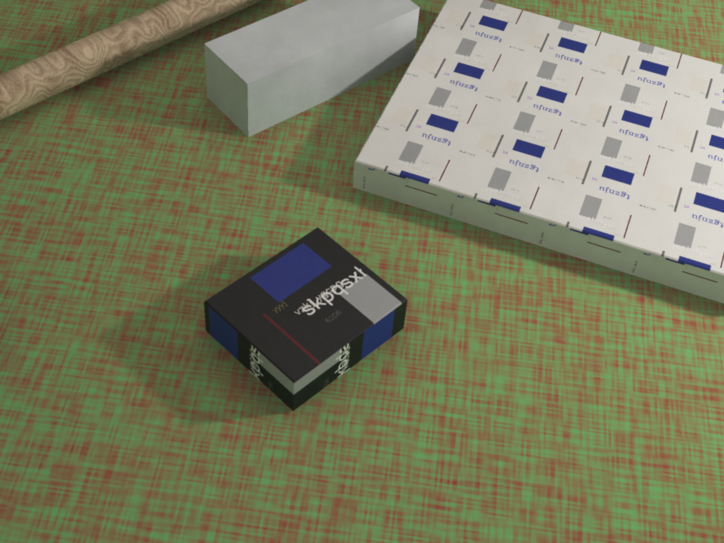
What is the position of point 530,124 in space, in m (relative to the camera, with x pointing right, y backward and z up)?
(0.104, -0.706, 0.090)

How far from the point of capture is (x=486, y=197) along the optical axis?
66.2 cm

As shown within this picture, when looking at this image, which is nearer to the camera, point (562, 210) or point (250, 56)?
point (562, 210)

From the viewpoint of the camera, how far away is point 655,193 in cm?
67.3

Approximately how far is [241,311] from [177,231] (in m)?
0.093

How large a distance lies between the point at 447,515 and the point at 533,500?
0.143ft

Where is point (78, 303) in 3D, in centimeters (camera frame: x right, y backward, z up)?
(-15.4, -62.2, -1.7)

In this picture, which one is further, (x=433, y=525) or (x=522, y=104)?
(x=522, y=104)

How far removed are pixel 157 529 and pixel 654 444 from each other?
25.1 centimetres

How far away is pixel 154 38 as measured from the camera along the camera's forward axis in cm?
75.0

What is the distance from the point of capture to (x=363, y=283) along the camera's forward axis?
23.99 inches

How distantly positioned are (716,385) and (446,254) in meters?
0.164

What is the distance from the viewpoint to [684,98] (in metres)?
0.732

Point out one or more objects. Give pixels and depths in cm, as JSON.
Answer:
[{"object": "block", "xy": [306, 57], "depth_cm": 70.4}]

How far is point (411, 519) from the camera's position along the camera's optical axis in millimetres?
548

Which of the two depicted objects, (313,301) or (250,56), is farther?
(250,56)

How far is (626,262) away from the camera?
654 millimetres

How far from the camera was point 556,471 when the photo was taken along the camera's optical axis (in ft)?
1.873
